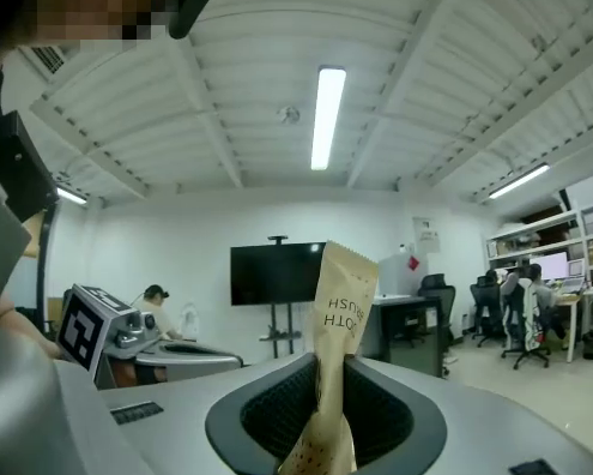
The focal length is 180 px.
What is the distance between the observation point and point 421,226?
374.3cm

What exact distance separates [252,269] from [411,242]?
345.8 centimetres

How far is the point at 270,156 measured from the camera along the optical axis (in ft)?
11.531

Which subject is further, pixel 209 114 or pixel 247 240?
pixel 247 240

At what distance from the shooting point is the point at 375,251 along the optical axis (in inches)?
145.70

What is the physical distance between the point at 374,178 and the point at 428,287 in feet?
9.455

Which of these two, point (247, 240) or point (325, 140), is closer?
point (325, 140)

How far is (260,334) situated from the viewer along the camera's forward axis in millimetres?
3129

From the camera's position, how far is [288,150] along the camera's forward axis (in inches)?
132.71

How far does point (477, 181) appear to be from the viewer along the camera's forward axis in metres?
3.578

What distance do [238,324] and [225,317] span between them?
0.298 m

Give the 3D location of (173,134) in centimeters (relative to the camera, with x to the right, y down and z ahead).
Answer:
(-213.9, -178.7, 267.3)

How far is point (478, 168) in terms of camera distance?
3.080 metres

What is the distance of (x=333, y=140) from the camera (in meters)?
3.095

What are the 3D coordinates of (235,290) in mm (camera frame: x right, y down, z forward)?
(-991, 834, 2767)

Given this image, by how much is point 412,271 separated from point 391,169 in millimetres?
2449

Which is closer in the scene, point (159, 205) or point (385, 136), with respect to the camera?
point (385, 136)

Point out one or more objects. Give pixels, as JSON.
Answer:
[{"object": "brown paper packet", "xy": [334, 314]}]
